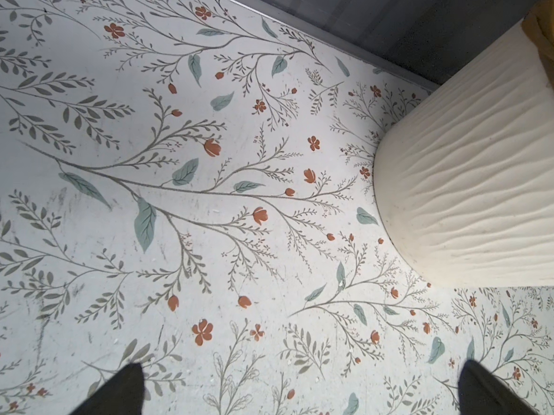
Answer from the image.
Prompt: Quick one: the point at <512, 58> or the point at <371, 373>, which is farther out from the camera?
Response: The point at <371, 373>.

Prompt: Is the distance from the camera to the point at <491, 215> greater than the distance to the point at <479, 290>? Answer yes or no.
Response: No.

Prompt: The point at <293, 218> — depth (cm)?
Response: 31.8 cm.

